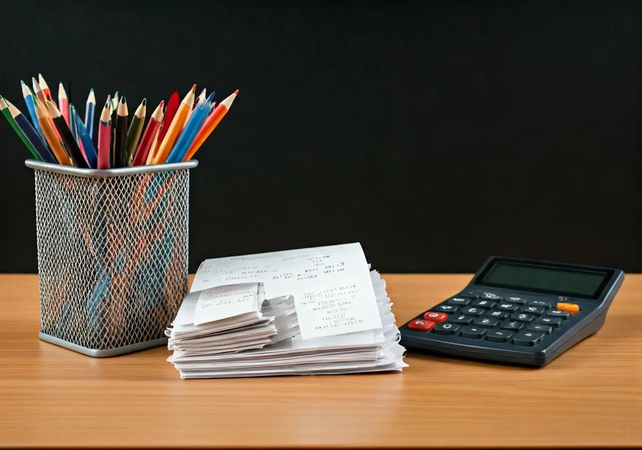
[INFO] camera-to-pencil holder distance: 24.2 inches
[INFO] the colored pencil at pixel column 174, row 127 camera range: 24.7 inches
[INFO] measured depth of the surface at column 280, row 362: 23.4 inches
